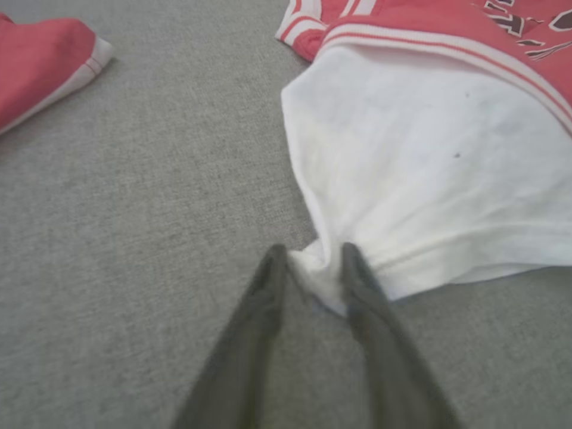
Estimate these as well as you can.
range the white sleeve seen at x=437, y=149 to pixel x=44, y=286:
138 millimetres
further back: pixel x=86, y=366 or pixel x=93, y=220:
Pixel x=93, y=220
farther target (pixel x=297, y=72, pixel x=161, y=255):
Pixel x=297, y=72
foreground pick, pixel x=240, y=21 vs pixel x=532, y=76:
Pixel x=532, y=76
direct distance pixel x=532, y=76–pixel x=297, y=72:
106 millimetres
